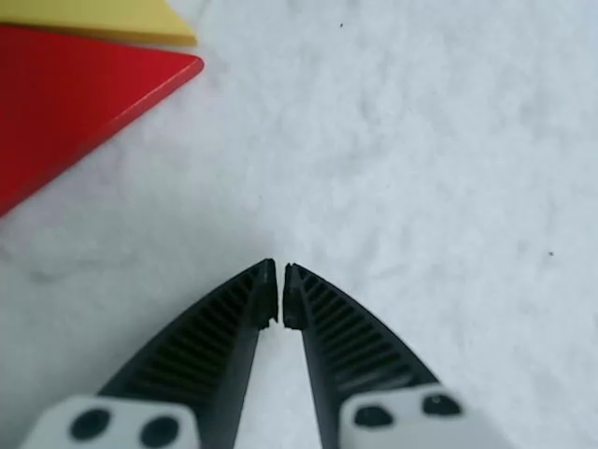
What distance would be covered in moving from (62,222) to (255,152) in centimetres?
7.0

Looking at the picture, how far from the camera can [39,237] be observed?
14.1 cm

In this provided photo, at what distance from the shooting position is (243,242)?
15.2 cm

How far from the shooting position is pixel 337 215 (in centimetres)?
16.0

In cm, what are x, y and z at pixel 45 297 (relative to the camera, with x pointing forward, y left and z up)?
(13.9, 8.1, -2.6)

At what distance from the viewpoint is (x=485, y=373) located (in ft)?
0.55

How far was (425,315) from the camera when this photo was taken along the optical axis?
0.536 ft

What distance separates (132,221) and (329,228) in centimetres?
7.0

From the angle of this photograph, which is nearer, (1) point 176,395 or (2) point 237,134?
(1) point 176,395

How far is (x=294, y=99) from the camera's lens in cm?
16.1

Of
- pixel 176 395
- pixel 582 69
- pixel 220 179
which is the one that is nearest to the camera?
pixel 176 395

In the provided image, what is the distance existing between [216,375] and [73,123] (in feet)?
0.31

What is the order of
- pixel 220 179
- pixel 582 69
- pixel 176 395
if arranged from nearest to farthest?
pixel 176 395 → pixel 220 179 → pixel 582 69

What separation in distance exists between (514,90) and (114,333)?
0.18 m

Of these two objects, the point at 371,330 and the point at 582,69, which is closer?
the point at 371,330

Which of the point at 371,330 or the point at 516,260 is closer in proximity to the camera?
the point at 371,330

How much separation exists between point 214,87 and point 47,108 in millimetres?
55

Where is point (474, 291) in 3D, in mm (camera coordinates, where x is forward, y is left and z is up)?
(168, -71, -29)

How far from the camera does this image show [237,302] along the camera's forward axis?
0.378 feet

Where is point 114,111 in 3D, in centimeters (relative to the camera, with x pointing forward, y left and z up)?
(13.9, 5.8, 3.4)

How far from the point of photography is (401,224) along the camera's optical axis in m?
0.17

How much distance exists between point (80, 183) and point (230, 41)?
7.4 centimetres

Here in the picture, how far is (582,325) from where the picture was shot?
6.93 inches
